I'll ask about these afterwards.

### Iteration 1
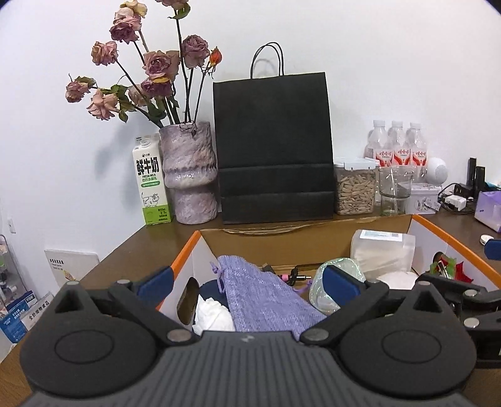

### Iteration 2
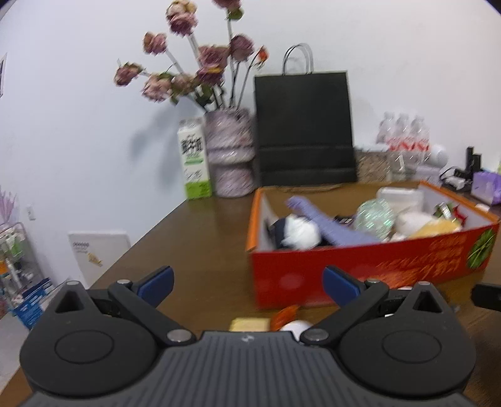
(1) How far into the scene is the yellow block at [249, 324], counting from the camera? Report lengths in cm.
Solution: 19.1
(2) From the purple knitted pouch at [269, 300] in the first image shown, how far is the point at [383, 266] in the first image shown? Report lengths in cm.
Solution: 15.7
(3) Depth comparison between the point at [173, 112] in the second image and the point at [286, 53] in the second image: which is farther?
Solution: point at [173, 112] in the second image
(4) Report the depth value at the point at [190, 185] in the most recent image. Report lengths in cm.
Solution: 66.7
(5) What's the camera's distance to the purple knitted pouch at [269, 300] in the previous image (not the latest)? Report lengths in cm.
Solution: 19.7
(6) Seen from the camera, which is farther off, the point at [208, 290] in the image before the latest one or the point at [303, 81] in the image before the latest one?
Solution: point at [303, 81] in the image before the latest one
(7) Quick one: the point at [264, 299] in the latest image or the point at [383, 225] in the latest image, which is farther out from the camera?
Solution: point at [383, 225] in the latest image
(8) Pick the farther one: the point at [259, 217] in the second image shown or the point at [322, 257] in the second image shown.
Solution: point at [259, 217] in the second image shown
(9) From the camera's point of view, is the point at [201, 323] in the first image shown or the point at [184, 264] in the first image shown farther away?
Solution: point at [184, 264] in the first image shown
